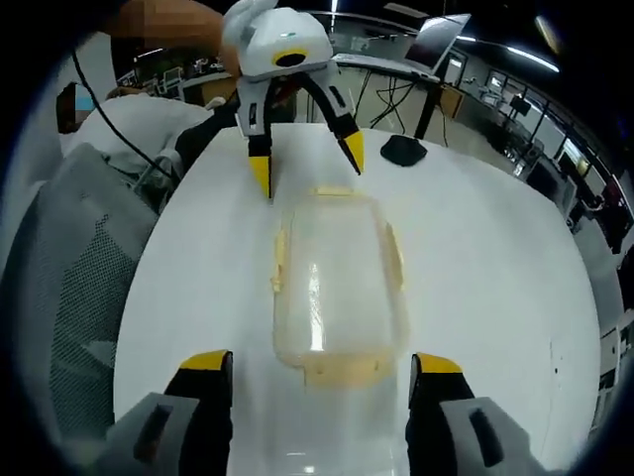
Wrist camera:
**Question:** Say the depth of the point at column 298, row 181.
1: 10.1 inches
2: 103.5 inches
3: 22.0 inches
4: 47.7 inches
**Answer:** 1: 10.1 inches

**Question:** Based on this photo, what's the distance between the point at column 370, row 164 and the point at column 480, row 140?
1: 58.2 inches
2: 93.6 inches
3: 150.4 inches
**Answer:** 3: 150.4 inches

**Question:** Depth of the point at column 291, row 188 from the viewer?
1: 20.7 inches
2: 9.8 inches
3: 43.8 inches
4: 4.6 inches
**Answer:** 2: 9.8 inches

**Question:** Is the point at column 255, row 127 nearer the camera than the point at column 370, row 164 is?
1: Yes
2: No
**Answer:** 1: Yes

